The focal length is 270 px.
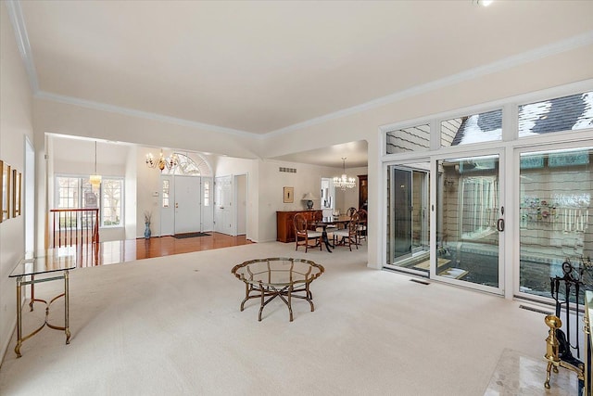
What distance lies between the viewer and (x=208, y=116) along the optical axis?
5.54m

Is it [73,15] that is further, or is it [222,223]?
[222,223]

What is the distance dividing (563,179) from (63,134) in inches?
285

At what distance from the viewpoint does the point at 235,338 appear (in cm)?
244

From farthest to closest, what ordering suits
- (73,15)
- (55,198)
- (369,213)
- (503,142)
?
1. (55,198)
2. (369,213)
3. (503,142)
4. (73,15)

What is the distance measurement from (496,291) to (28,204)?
6.64m

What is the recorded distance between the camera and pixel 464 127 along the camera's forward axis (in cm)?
382

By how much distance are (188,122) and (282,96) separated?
2527mm

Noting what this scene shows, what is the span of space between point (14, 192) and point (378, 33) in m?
3.88

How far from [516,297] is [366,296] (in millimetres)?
1868

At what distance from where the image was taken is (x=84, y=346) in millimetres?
2334

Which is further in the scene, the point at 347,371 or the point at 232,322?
the point at 232,322

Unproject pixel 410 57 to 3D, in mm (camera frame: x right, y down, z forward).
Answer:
(1373, -1703, 3232)

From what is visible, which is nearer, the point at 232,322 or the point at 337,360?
the point at 337,360

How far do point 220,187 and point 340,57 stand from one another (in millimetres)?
7345

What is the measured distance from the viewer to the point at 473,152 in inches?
147

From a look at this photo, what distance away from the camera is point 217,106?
16.2ft

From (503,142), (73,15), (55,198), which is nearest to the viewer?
(73,15)

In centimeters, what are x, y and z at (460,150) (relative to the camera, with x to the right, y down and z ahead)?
(234, -68, 383)

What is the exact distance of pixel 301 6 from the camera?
2385mm

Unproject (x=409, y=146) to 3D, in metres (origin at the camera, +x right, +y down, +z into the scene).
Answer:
(1.88, -0.86, 4.45)

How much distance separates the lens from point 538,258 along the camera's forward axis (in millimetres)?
3283

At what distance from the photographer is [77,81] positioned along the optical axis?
388 cm
